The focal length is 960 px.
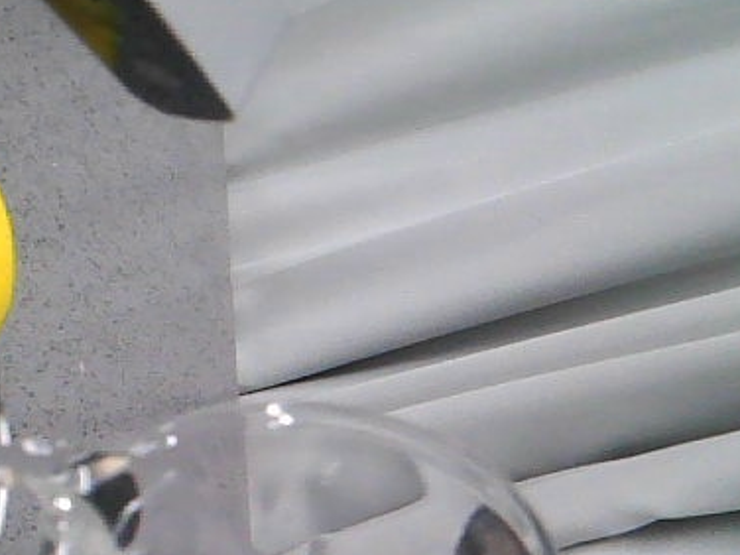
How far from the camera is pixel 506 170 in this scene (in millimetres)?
708

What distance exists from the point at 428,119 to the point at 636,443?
30.2cm

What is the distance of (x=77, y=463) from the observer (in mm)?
102

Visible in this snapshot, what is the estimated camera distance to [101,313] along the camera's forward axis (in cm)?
51.3

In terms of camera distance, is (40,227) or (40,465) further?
(40,227)

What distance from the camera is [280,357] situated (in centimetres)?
67.7

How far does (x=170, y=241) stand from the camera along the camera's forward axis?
624mm

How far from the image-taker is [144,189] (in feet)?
1.99

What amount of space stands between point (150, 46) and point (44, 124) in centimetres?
40.7

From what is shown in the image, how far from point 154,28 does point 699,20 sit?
2.166 ft

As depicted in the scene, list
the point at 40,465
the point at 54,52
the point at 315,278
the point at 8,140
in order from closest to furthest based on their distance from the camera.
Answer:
the point at 40,465
the point at 8,140
the point at 54,52
the point at 315,278

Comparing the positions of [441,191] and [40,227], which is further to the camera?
[441,191]

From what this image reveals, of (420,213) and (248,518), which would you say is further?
(420,213)

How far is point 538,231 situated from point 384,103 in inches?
7.03

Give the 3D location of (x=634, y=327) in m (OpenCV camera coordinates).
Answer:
(0.158, 0.031, 0.595)

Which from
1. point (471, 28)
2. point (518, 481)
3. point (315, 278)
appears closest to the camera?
point (518, 481)

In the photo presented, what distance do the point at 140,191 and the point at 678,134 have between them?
1.173ft

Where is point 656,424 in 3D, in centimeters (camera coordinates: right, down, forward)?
(16.8, 8.7, 58.1)

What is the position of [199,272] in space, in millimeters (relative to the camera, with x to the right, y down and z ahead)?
(-117, -4, 658)

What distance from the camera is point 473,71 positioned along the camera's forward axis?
741mm

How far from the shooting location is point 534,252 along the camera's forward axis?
644 millimetres

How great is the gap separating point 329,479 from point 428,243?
56.7 centimetres

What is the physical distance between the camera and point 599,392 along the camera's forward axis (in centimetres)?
58.1
